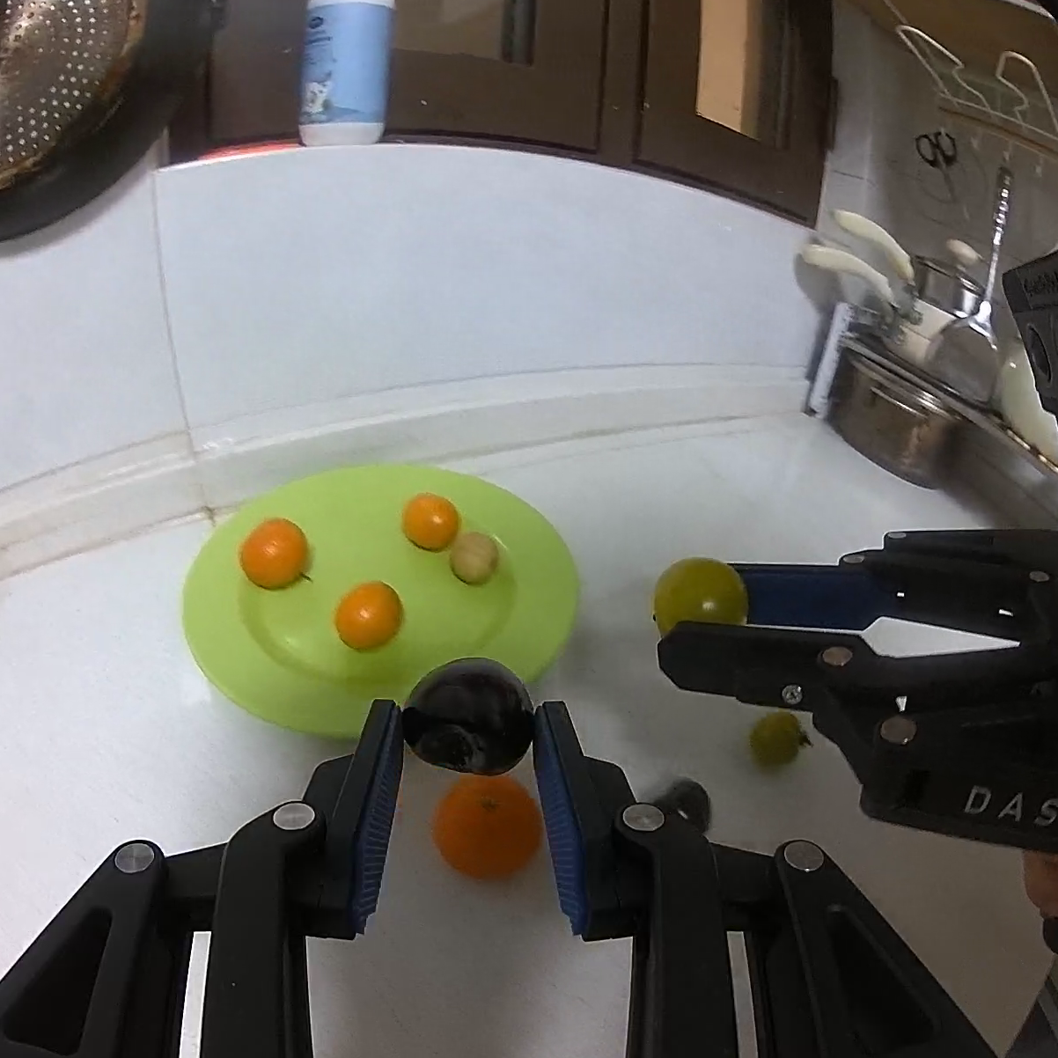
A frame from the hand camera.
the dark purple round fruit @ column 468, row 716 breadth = 2.9 centimeters.
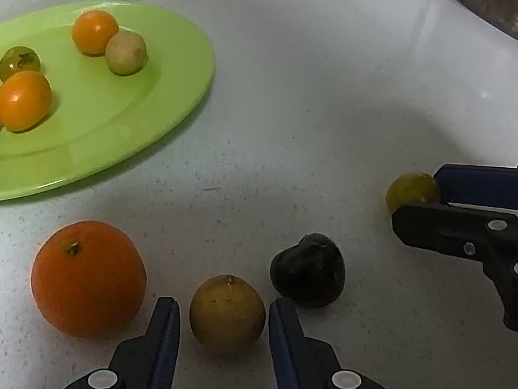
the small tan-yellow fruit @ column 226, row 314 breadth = 2.5 centimeters.
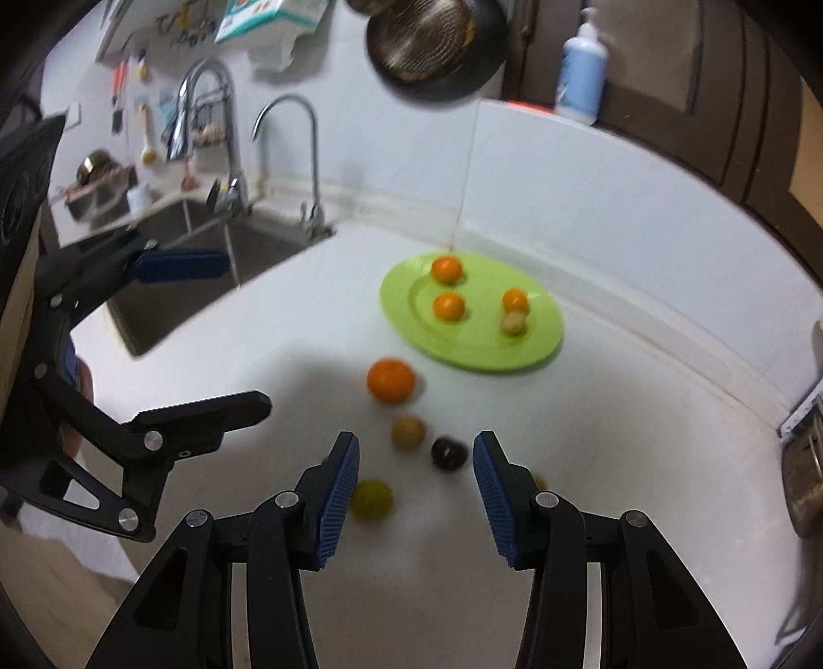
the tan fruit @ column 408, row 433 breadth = 2.7 centimeters.
